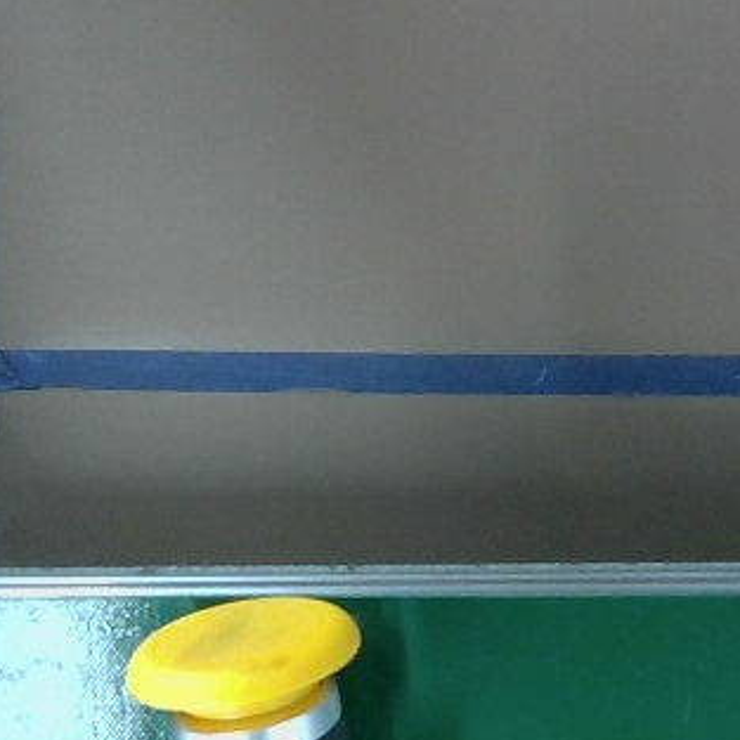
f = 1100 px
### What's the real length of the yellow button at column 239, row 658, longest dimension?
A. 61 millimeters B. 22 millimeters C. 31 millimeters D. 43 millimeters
D. 43 millimeters

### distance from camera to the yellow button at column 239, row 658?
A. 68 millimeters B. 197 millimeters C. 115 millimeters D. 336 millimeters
B. 197 millimeters

